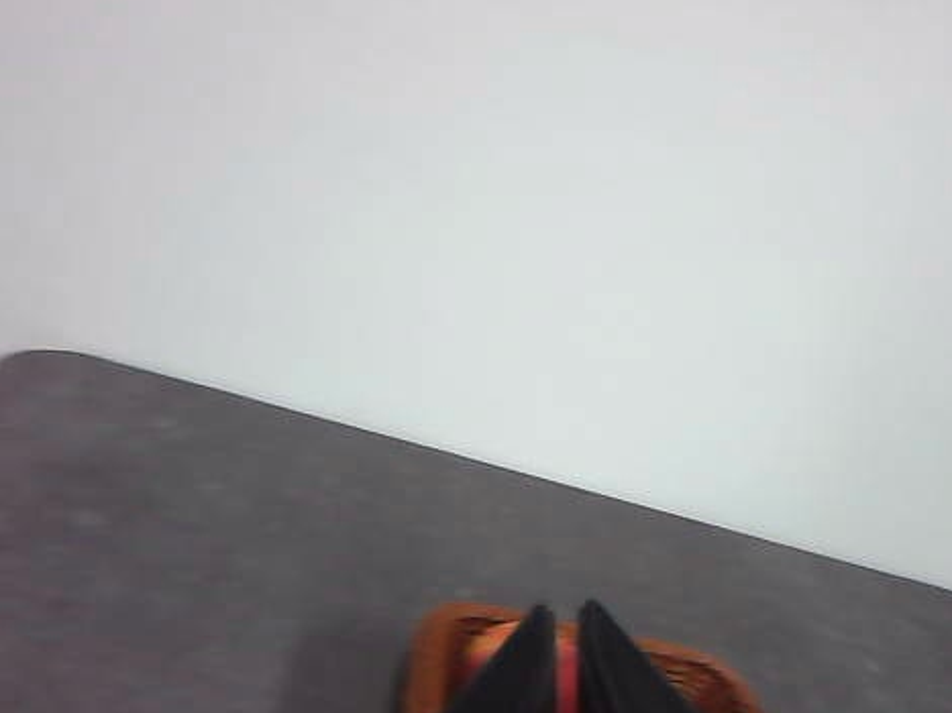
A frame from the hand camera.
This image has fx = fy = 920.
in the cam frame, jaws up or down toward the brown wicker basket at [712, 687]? Down
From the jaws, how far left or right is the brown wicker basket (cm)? Right 8.2 cm
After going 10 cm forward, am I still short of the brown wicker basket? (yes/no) Yes
